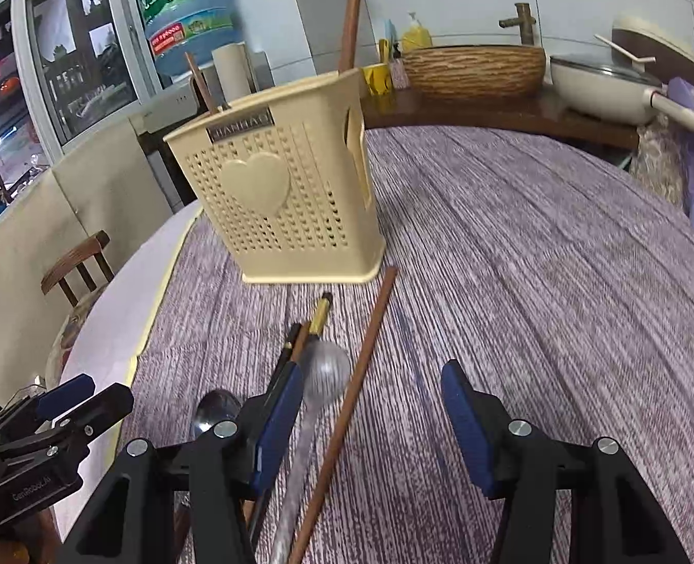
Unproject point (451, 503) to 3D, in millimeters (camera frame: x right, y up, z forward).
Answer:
(49, -108, 120)

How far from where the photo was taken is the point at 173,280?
0.334m

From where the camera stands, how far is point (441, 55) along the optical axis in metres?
0.534

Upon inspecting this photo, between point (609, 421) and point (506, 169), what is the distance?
0.316m

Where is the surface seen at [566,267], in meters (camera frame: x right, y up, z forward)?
(0.173, 0.013, 0.208)

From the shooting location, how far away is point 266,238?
0.247m

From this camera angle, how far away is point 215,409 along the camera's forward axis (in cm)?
17.1

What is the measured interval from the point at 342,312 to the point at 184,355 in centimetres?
14.2

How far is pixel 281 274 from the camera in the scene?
0.900ft

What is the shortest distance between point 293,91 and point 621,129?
2.181 feet

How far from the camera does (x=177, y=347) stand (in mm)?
248

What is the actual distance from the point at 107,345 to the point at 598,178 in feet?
2.029

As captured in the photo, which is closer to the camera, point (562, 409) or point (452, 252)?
point (562, 409)

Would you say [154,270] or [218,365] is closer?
[218,365]

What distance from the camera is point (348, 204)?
207 mm

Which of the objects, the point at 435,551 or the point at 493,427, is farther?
the point at 435,551

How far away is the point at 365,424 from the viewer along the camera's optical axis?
166 mm

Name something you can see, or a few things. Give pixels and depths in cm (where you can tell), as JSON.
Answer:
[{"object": "round table", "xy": [551, 242], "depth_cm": 23.1}, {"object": "clear plastic spoon", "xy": [322, 371]}, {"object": "cream perforated utensil holder", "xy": [278, 206], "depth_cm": 21.7}, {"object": "single brown chopstick", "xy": [352, 396], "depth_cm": 17.9}]
